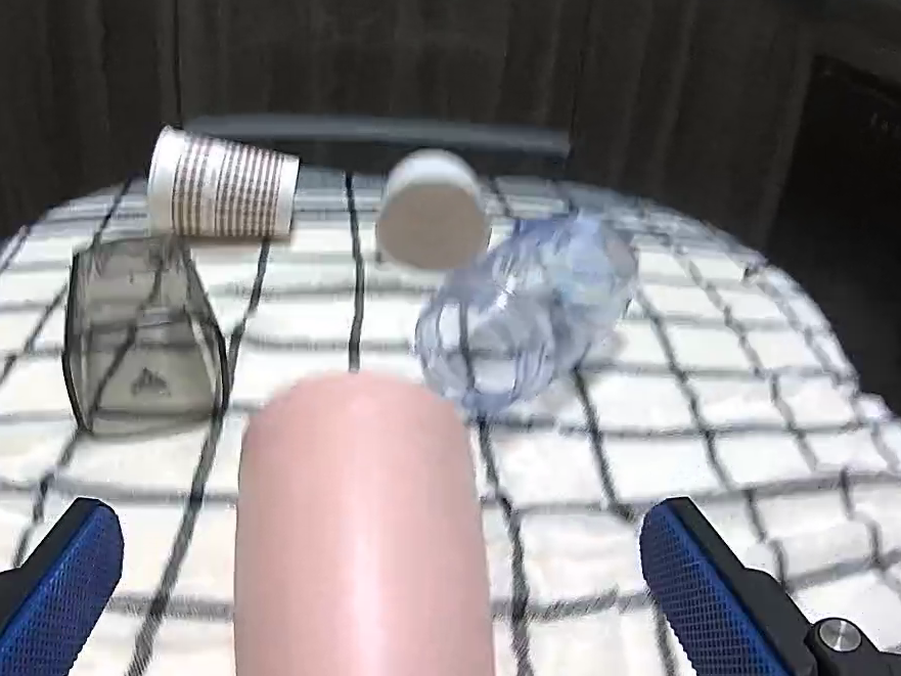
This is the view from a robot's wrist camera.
Turn this photo 90° to the right: does the patterned paper cup @ [226, 188] end up below or above the white cup @ [436, 209]?
Answer: above
Measuring sideways from the checked cloth @ [748, 408], which edge of the frame, left or right, could a ruler reach in the shortest distance?
Answer: right
If detections are sorted by top-left-origin y in descending order, which comes first, the patterned paper cup @ [226, 188] or the pink cup @ [364, 582]?
Answer: the pink cup
If the patterned paper cup @ [226, 188] were knocked directly away from the white cup @ [436, 209], would it slide toward the left or right edge of the picture?
Answer: left
If the photo were a map with north at the top, would the patterned paper cup @ [226, 188] be south of the pink cup @ [364, 582]?
Answer: no
